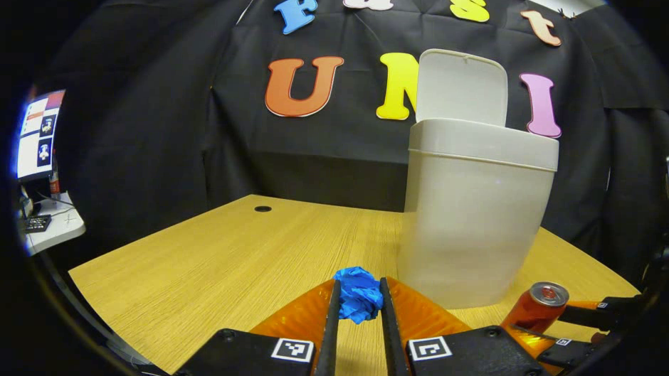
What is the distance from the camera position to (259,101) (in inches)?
30.22

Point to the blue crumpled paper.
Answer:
(358, 291)

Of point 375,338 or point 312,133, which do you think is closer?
point 375,338

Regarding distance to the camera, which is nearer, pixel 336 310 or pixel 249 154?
pixel 336 310

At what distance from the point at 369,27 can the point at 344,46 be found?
141 mm

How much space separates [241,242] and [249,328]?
24.1cm

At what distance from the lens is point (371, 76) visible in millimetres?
687

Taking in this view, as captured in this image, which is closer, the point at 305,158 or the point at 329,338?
the point at 329,338

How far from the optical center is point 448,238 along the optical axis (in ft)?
0.75

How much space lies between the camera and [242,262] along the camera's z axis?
0.35m

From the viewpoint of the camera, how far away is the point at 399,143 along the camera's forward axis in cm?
70.5

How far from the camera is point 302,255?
0.40 m

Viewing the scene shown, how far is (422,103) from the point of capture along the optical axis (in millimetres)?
364

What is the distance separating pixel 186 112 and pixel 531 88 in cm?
126.8

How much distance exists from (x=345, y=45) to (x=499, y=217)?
82.1cm

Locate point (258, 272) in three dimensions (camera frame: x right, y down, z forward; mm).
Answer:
(-127, 155, 333)

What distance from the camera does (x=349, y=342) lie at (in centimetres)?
20.2

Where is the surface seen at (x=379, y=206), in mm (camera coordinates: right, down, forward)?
(150, 71, 745)
